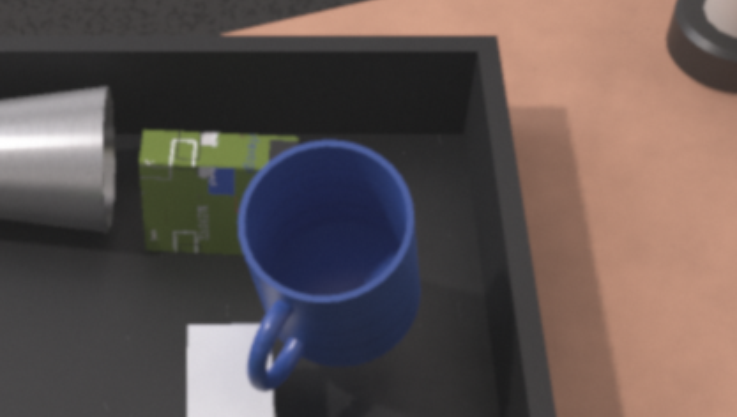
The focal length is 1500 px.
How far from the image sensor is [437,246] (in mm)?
893

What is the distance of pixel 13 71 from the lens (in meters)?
0.888

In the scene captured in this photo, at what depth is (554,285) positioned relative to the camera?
0.884 meters

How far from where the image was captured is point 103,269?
86.6 cm

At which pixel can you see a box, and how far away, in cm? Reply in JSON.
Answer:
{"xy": [200, 186], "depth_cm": 83.2}

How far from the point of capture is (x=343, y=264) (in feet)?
2.644

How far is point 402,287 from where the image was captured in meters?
0.732

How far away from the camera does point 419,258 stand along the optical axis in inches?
34.89
